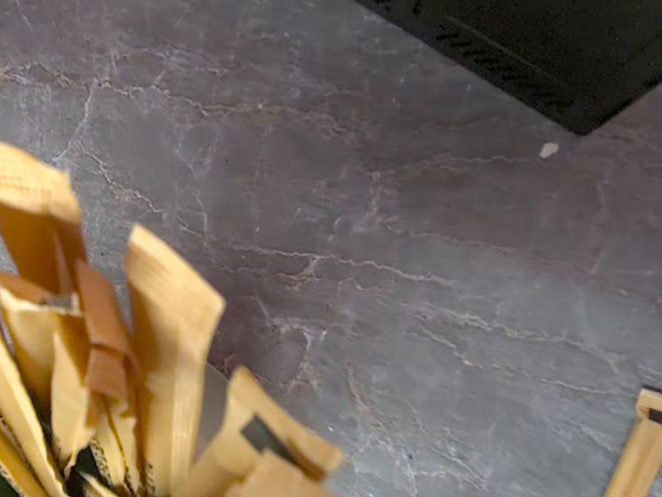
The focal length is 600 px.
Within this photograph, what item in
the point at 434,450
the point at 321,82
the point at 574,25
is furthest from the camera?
the point at 321,82

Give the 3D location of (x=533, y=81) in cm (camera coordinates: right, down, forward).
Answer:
(7.4, -6.1, 29.3)

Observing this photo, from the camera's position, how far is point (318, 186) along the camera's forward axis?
299 millimetres

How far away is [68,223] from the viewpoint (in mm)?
75

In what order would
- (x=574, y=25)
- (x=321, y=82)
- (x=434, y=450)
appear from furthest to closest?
(x=321, y=82), (x=434, y=450), (x=574, y=25)

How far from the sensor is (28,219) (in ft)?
0.25

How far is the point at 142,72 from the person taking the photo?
30.1 centimetres

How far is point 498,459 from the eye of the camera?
0.943 feet

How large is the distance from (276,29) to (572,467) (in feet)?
0.73

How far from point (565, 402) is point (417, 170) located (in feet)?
0.36

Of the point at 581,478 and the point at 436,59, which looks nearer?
the point at 581,478

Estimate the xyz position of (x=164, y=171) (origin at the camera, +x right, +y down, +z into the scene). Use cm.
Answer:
(-8.2, -3.6, 29.5)

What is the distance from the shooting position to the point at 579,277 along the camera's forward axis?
0.987 ft

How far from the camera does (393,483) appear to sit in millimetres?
282

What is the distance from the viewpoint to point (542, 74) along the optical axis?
284 millimetres

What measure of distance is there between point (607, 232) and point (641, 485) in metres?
0.10

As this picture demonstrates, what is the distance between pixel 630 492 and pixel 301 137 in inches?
7.59

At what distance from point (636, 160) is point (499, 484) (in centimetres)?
13.8

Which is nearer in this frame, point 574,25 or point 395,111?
point 574,25

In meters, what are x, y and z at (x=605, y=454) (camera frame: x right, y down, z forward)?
(0.105, 0.081, 0.291)

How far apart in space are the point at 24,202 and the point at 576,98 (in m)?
0.25

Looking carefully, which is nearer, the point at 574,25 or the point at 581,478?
the point at 574,25

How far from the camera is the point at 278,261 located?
0.960 feet
